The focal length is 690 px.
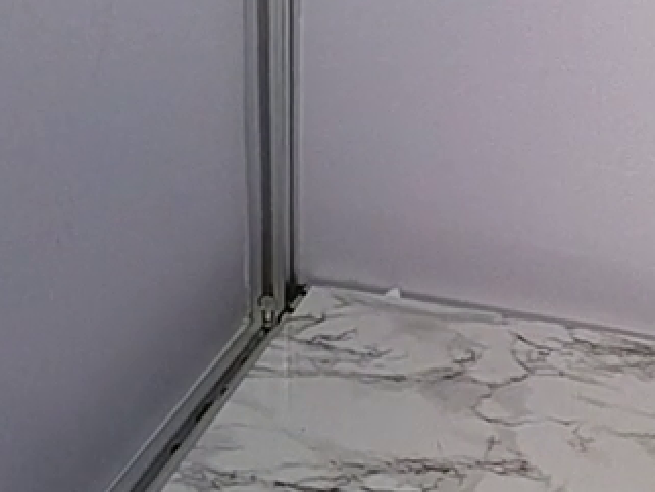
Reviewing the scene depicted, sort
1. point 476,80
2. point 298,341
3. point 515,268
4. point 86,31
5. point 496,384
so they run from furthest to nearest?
1. point 515,268
2. point 476,80
3. point 298,341
4. point 496,384
5. point 86,31

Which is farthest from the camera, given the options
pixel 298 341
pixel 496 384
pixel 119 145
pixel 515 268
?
pixel 515 268

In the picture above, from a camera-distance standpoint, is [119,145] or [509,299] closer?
[119,145]

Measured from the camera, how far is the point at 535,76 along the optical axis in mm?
448

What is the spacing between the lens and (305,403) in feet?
1.207

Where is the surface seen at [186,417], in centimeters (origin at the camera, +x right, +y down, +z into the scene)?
(-8.8, 10.6, 41.4)

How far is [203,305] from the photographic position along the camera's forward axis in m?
0.456

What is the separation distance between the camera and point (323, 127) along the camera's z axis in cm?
50.9

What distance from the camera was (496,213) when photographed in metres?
0.491

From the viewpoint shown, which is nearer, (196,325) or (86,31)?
(86,31)

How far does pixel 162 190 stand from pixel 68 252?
0.303 feet

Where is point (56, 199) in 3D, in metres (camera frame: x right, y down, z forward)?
(-0.122, -0.023, 0.294)

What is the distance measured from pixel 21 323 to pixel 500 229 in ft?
1.116

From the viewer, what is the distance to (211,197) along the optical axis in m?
0.455

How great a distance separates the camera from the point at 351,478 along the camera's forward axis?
31.3 cm

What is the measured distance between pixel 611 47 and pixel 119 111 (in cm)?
31.4

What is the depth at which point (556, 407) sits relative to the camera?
36.7 centimetres

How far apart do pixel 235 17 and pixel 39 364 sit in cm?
27.6

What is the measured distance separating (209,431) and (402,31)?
0.297 m

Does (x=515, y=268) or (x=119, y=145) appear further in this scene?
(x=515, y=268)

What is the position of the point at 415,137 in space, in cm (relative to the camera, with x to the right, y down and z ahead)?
(6.3, -7.8, 49.0)

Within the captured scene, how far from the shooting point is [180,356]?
0.431m

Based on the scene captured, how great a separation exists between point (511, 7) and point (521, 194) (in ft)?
0.433
